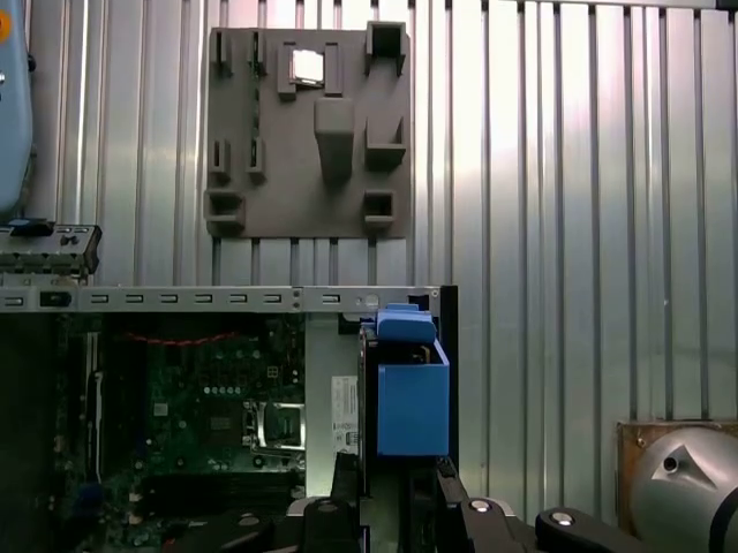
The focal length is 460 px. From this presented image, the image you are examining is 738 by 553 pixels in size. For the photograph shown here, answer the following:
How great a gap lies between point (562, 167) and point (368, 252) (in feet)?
0.740

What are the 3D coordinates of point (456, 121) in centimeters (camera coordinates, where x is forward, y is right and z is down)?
(47.9, 9.1, -16.9)

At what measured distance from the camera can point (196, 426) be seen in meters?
0.437

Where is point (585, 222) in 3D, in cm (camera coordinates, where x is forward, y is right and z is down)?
(48.0, 22.8, -6.2)

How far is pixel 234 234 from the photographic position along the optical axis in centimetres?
45.6

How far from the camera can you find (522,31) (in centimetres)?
49.0

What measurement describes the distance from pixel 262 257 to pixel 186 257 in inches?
3.01

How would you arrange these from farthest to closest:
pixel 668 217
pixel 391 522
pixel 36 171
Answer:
1. pixel 668 217
2. pixel 36 171
3. pixel 391 522

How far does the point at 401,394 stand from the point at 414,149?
39.0cm

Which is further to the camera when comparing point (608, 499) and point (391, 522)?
point (608, 499)

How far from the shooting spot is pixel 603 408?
473 millimetres

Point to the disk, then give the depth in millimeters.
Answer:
(409, 398), 127 millimeters

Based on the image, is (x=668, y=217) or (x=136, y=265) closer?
(x=136, y=265)

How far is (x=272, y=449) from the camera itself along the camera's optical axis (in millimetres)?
438

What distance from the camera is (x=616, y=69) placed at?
0.491 metres

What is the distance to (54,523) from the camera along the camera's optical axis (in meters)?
0.424

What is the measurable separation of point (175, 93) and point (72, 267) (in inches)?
8.95

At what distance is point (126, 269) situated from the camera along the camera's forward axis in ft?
1.493
